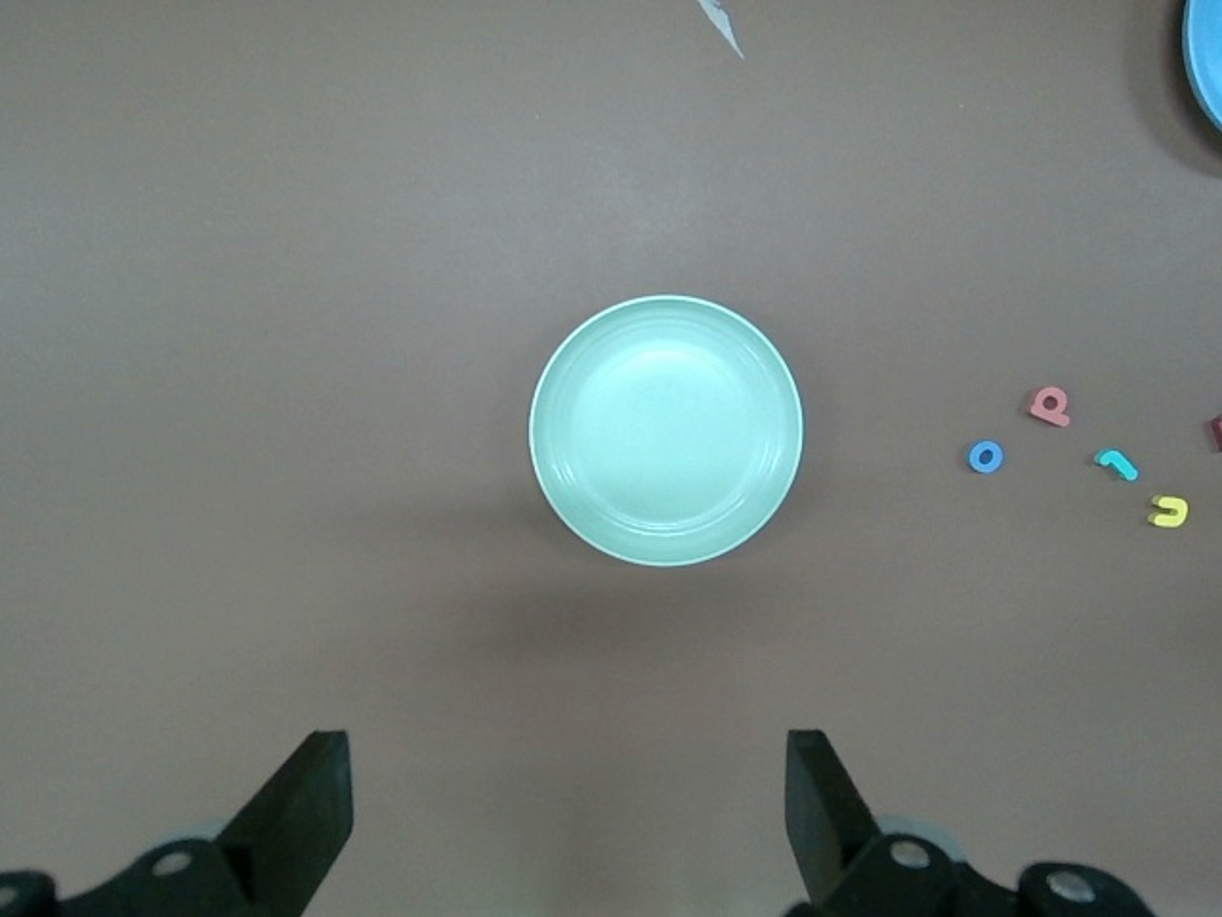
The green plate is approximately 8in in width.
